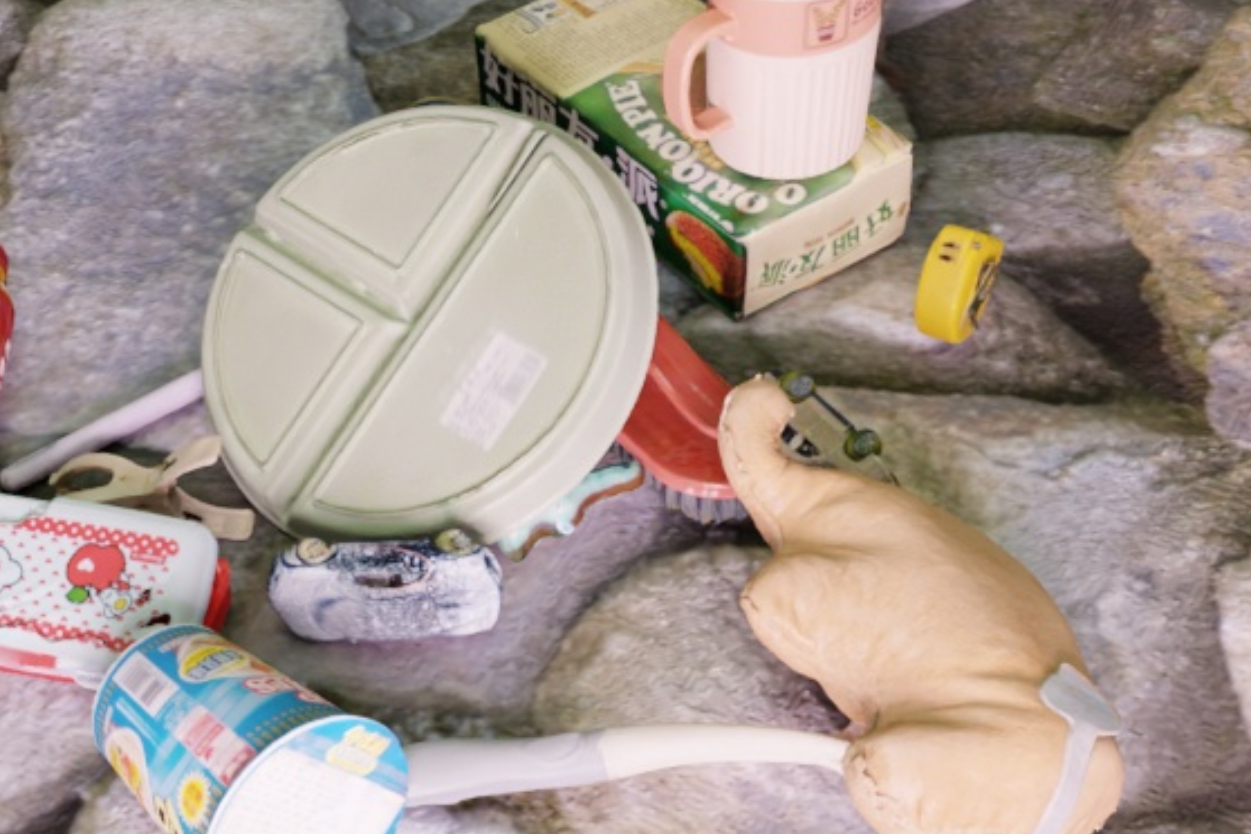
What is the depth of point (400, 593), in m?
0.89
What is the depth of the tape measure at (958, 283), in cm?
99.6
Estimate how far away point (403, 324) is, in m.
0.95
